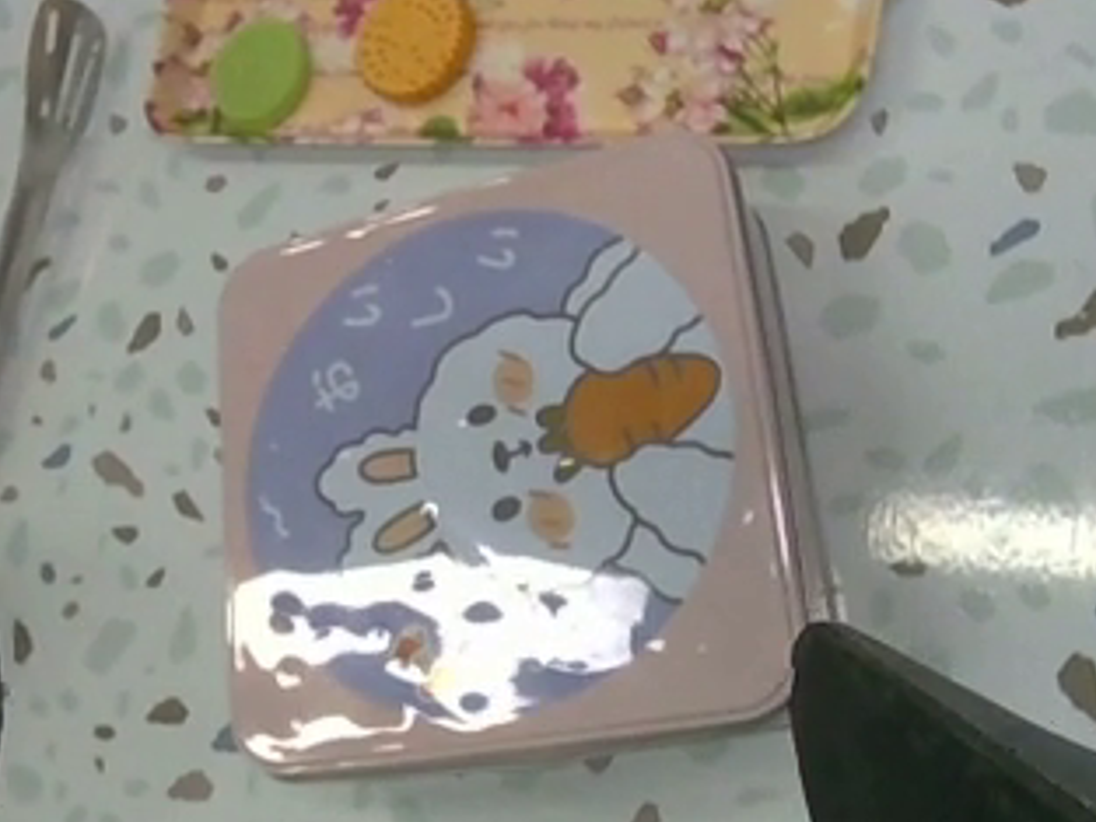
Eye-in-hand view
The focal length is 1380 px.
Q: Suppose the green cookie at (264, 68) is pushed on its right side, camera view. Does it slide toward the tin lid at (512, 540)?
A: no
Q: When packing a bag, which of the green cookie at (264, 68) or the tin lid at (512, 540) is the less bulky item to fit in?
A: the green cookie
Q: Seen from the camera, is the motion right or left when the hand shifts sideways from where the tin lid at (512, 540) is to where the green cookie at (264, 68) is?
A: left
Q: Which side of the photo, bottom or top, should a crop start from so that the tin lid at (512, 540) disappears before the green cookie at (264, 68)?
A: bottom
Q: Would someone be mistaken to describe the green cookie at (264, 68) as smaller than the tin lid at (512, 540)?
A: no
